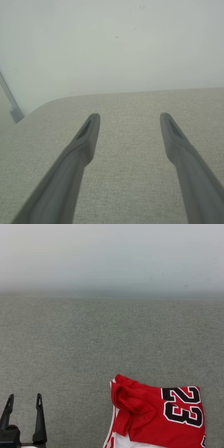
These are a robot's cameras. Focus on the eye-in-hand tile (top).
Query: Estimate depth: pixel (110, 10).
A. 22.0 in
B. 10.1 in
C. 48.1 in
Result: A. 22.0 in
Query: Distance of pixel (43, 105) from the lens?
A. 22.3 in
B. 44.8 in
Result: A. 22.3 in
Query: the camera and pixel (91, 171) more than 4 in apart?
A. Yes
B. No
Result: A. Yes
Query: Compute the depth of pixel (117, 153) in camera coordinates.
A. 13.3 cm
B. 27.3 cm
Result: B. 27.3 cm
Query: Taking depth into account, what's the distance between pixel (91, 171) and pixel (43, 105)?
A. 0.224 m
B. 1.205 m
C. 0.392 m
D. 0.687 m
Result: C. 0.392 m
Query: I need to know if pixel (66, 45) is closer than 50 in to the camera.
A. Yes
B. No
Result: A. Yes
